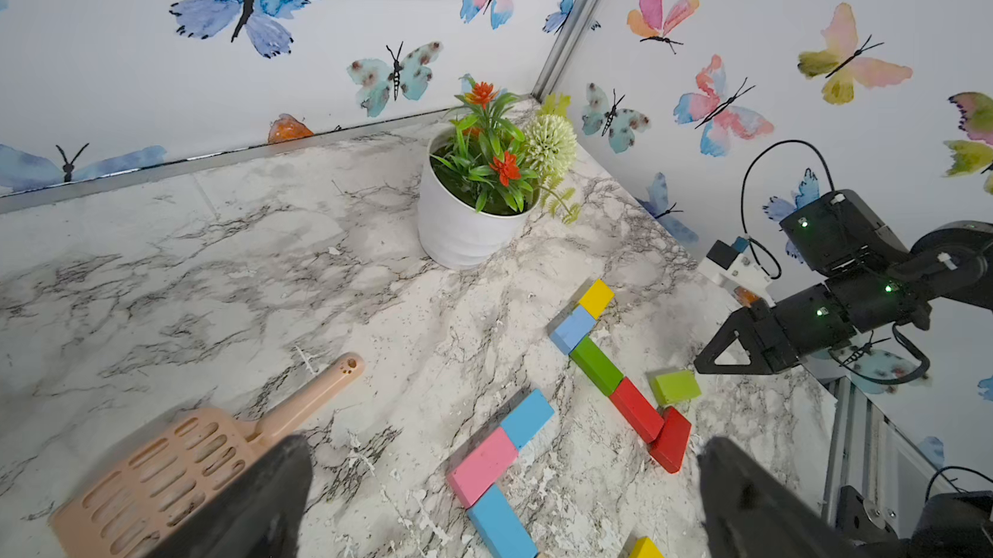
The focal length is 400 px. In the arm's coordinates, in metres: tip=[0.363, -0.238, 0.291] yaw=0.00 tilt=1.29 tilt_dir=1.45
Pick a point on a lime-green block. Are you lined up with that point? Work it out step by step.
Lime-green block: at (586, 355)
Spot straight below the gripper: below the picture
Gap right in the picture ≈ 0.209 m
Gap up in the picture ≈ 0.198 m
Picture right, in the arm's axes = (cos(yaw), sin(yaw)) = (cos(0.00), sin(0.00)) = (1.000, 0.000)
Picture up, in the arm's axes = (-sin(yaw), cos(yaw)) = (0.000, 1.000)
Move = gap right * picture right + gap up * picture up = 0.209 * (1.000, 0.000) + 0.198 * (0.000, 1.000) = (0.209, 0.198) m
Target = tip + move = (0.363, -0.238) + (0.209, 0.198) = (0.572, -0.040) m
Distance to move = sqrt(0.209^2 + 0.198^2) = 0.288 m
Lined up (within 0.02 m)? 0.288 >= 0.02, so no
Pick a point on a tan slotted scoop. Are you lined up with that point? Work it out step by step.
Tan slotted scoop: at (174, 474)
Spot straight below the gripper: below the picture
Gap right in the picture ≈ -0.127 m
Gap up in the picture ≈ 0.046 m
Picture right, in the arm's axes = (cos(yaw), sin(yaw)) = (cos(0.00), sin(0.00)) = (1.000, 0.000)
Picture up, in the arm's axes = (-sin(yaw), cos(yaw)) = (0.000, 1.000)
Move = gap right * picture right + gap up * picture up = -0.127 * (1.000, 0.000) + 0.046 * (0.000, 1.000) = (-0.127, 0.046) m
Target = tip + move = (0.363, -0.238) + (-0.127, 0.046) = (0.236, -0.192) m
Distance to move = sqrt((-0.127)^2 + 0.046^2) = 0.135 m
Lined up (within 0.02 m)? 0.135 >= 0.02, so no
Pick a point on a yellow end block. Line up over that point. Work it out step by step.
Yellow end block: at (598, 296)
Spot straight below the gripper: below the picture
Gap right in the picture ≈ 0.238 m
Gap up in the picture ≈ 0.281 m
Picture right, in the arm's axes = (cos(yaw), sin(yaw)) = (cos(0.00), sin(0.00)) = (1.000, 0.000)
Picture up, in the arm's axes = (-sin(yaw), cos(yaw)) = (0.000, 1.000)
Move = gap right * picture right + gap up * picture up = 0.238 * (1.000, 0.000) + 0.281 * (0.000, 1.000) = (0.238, 0.281) m
Target = tip + move = (0.363, -0.238) + (0.238, 0.281) = (0.601, 0.043) m
Distance to move = sqrt(0.238^2 + 0.281^2) = 0.368 m
Lined up to begin with (within 0.02 m)? 0.368 >= 0.02, so no
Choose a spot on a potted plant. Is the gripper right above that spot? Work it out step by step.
Potted plant: at (495, 170)
Spot straight below the gripper: below the picture
Gap right in the picture ≈ 0.040 m
Gap up in the picture ≈ 0.268 m
Picture right, in the arm's axes = (cos(yaw), sin(yaw)) = (cos(0.00), sin(0.00)) = (1.000, 0.000)
Picture up, in the arm's axes = (-sin(yaw), cos(yaw)) = (0.000, 1.000)
Move = gap right * picture right + gap up * picture up = 0.040 * (1.000, 0.000) + 0.268 * (0.000, 1.000) = (0.040, 0.268) m
Target = tip + move = (0.363, -0.238) + (0.040, 0.268) = (0.403, 0.030) m
Distance to move = sqrt(0.040^2 + 0.268^2) = 0.271 m
Lined up (within 0.02 m)? 0.271 >= 0.02, so no
